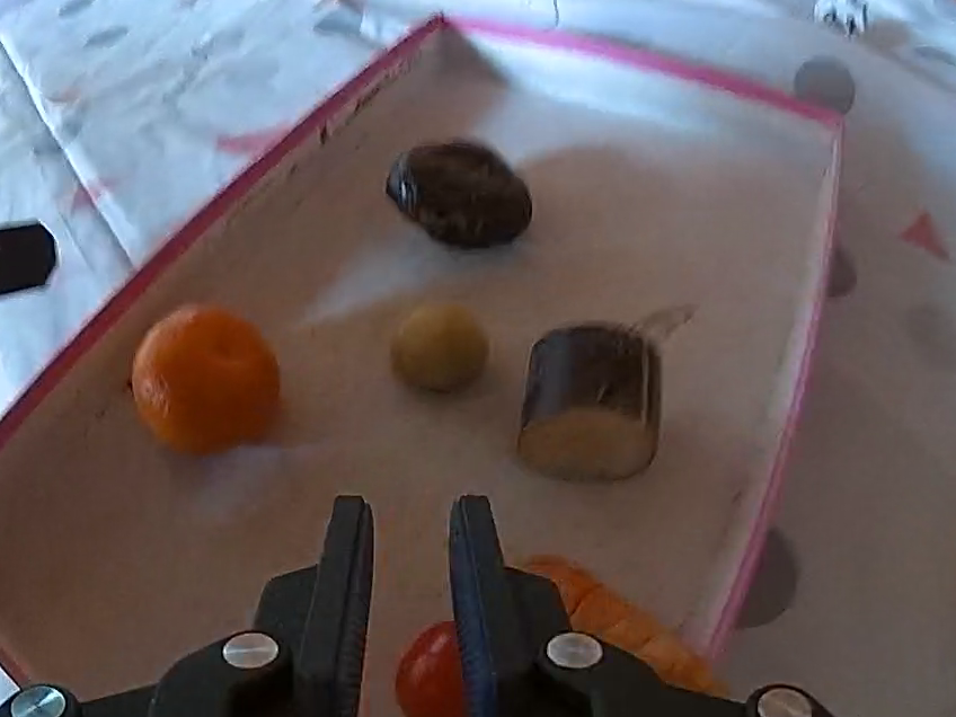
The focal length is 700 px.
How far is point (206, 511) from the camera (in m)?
0.184
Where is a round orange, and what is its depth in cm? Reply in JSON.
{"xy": [205, 380], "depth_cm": 17.3}
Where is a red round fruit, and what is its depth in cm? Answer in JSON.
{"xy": [431, 681], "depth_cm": 12.9}
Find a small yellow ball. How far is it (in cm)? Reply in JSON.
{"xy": [439, 346], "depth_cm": 18.5}
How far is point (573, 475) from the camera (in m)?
0.175
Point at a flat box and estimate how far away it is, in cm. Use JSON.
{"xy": [775, 441], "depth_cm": 15.5}
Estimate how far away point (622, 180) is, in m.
0.250
